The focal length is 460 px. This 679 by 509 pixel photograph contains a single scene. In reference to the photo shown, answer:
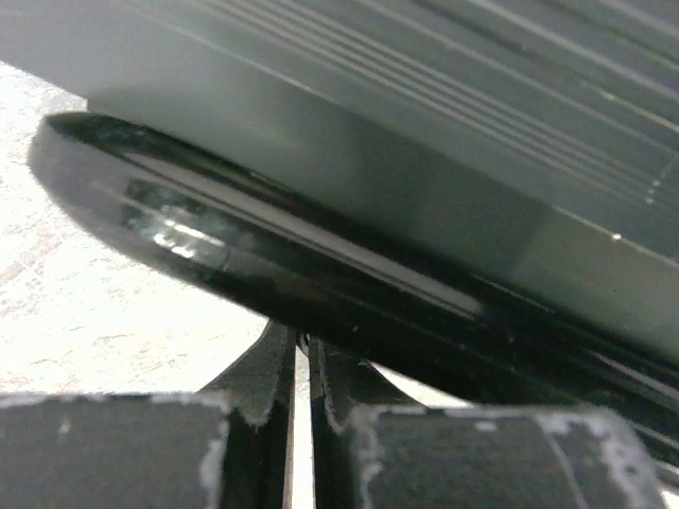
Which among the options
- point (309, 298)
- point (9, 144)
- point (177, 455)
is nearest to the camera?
point (177, 455)

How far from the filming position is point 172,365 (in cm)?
16.1

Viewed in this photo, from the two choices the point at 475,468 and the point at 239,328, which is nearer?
the point at 475,468

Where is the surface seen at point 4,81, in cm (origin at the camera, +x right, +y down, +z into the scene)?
(-10.5, -5.4, 13.6)

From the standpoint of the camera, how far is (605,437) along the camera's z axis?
1.31 inches

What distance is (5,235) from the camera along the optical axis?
0.148 metres

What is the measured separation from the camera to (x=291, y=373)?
0.091 m

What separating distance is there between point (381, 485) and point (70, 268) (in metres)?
0.154

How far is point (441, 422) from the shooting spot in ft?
0.108

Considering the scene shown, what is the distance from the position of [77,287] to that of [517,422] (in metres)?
0.158

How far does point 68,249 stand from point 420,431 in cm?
15.3

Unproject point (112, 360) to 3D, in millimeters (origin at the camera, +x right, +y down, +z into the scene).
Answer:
(-82, 38, 160)

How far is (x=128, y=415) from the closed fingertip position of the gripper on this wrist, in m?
0.117

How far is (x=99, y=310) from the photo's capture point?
155mm

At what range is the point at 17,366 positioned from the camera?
16.1 cm

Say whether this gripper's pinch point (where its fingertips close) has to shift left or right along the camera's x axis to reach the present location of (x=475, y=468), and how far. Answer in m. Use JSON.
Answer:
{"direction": "right", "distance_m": 0.021}

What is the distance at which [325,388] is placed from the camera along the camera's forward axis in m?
0.082

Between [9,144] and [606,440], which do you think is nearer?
[606,440]

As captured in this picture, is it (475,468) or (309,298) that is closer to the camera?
(475,468)

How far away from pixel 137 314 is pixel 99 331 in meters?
0.016

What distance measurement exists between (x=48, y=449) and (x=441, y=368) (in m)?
0.061

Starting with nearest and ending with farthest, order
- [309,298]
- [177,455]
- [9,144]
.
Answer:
[177,455] < [309,298] < [9,144]

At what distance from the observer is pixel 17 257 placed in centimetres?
15.0

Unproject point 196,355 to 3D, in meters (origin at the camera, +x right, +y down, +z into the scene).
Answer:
(-0.051, 0.036, 0.160)

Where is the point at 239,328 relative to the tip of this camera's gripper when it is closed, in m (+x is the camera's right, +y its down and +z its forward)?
(-0.023, 0.007, 0.009)
